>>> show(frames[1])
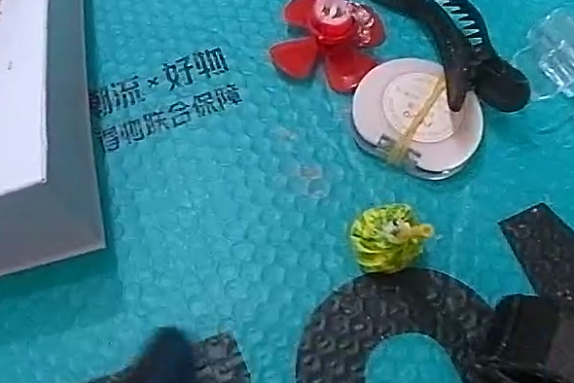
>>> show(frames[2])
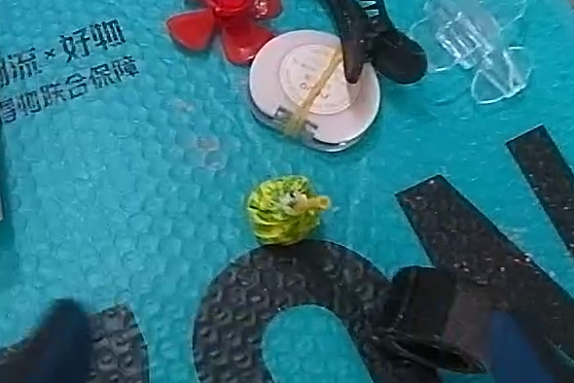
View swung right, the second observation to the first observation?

No.

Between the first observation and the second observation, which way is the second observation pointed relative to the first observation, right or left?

Right.

